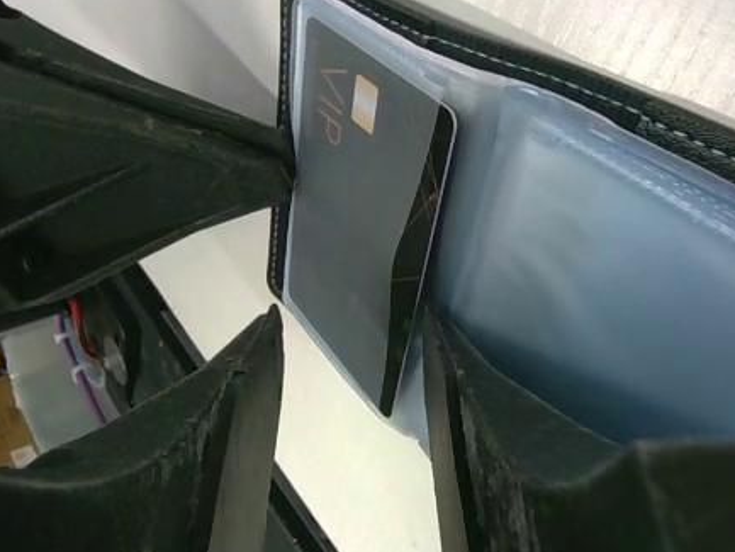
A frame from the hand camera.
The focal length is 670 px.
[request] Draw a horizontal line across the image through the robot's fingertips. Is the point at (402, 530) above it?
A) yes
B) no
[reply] B
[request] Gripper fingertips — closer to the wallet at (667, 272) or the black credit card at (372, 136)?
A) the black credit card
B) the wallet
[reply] A
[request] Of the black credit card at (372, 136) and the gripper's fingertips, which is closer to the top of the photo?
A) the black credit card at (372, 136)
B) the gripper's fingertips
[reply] A
